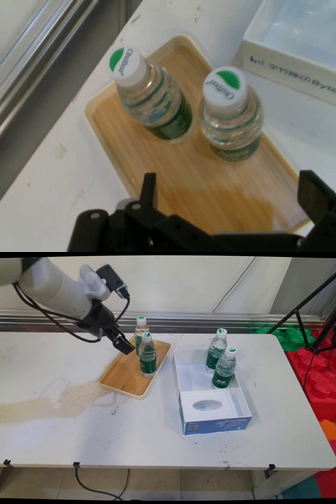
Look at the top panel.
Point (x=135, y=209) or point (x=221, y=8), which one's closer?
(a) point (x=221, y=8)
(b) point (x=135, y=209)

b

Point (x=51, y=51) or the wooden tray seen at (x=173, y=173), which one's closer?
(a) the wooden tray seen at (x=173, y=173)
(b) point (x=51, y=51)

a

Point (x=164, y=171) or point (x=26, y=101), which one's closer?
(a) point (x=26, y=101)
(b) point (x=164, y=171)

b

